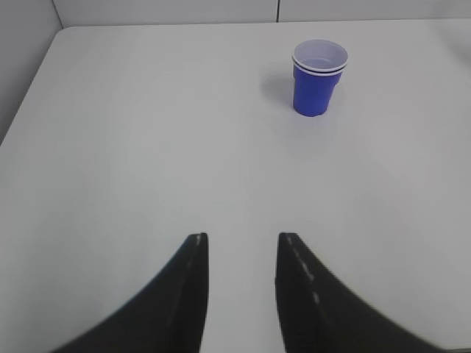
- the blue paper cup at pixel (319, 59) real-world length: 10.2 centimeters
